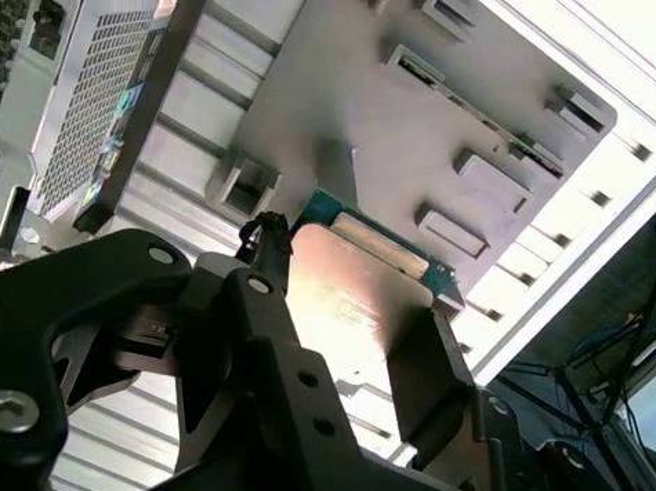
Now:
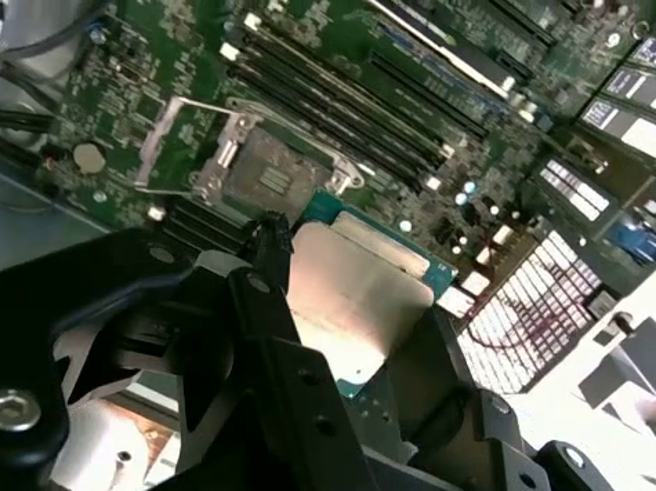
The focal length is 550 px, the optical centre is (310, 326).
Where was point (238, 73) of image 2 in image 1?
out of view
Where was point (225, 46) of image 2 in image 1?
out of view
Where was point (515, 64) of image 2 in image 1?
out of view
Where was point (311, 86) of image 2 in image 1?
out of view
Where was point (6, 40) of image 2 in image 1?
out of view
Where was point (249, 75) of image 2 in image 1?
out of view
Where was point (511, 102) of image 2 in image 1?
out of view
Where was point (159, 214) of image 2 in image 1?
out of view
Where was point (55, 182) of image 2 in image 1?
out of view
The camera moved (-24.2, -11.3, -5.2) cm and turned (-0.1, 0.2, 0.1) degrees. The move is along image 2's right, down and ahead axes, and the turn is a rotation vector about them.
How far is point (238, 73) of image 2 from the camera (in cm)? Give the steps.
Same point in image 1: out of view, so can't triangulate
Depth by eye: about 33.3 cm
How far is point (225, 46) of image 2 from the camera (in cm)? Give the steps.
Same point in image 1: out of view, so can't triangulate
Depth by eye: about 31.3 cm
